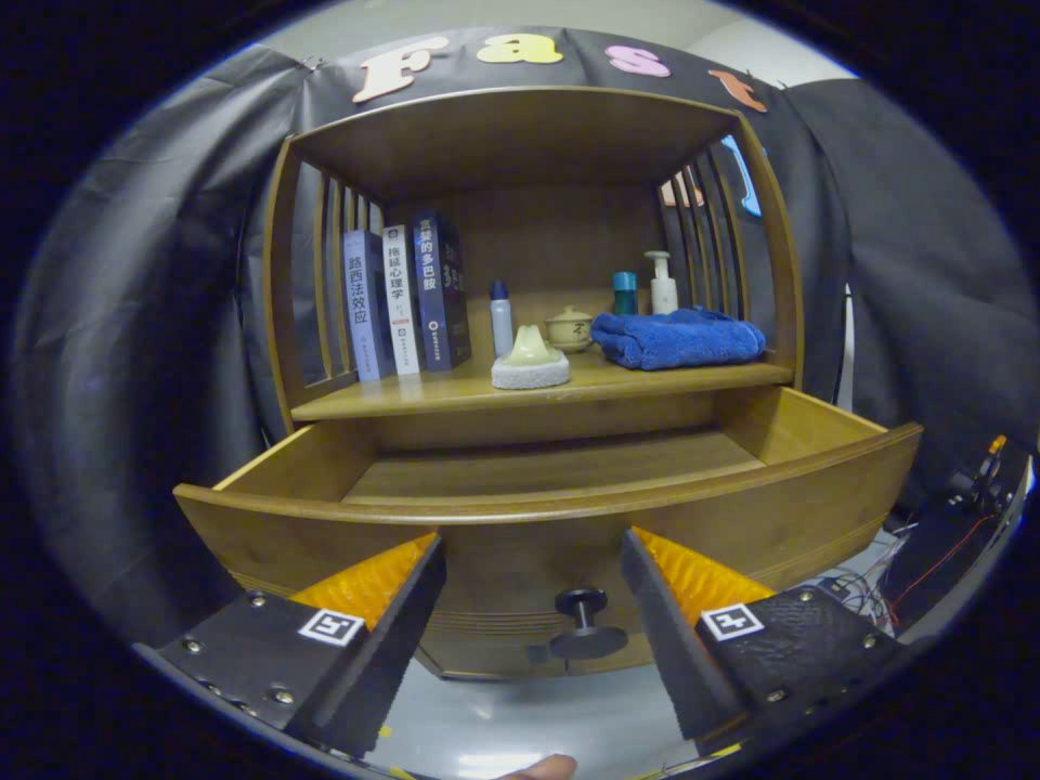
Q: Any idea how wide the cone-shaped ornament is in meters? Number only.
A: 0.062
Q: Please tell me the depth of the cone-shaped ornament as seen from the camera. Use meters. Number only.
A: 0.322
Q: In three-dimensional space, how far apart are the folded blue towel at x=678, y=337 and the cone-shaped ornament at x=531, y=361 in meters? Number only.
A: 0.161
